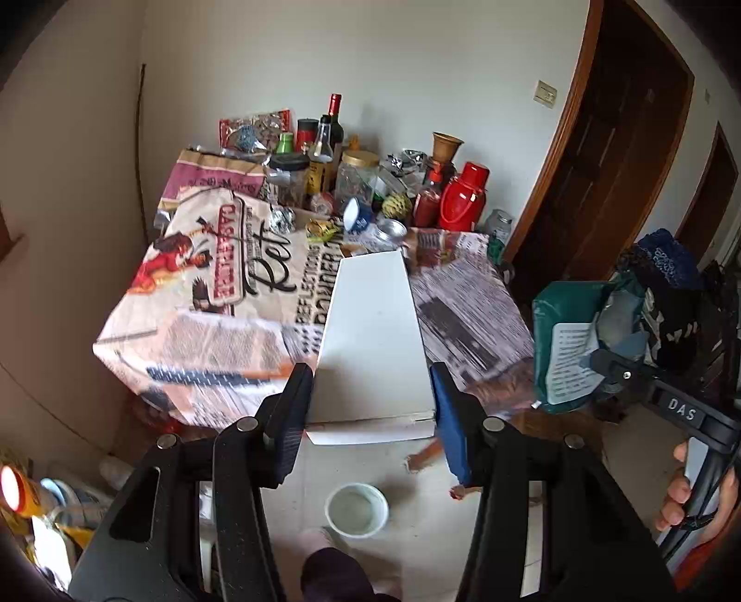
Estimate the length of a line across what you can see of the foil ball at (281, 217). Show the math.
True size ≈ 6.0 cm
Endpoints: (281, 206), (281, 235)
Size in pixels = 235 − 206 = 29 px
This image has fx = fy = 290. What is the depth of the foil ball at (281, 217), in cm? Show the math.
Depth = focal length × true size / size in pixels = 290 × 6.0 / 29 = 60.0 cm
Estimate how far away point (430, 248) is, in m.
0.640
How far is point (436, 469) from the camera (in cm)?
93.3
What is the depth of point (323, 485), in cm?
83.4
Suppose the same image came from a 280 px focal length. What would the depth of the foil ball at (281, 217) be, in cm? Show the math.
Depth = focal length × true size / size in pixels = 280 × 6.0 / 29 = 57.9 cm
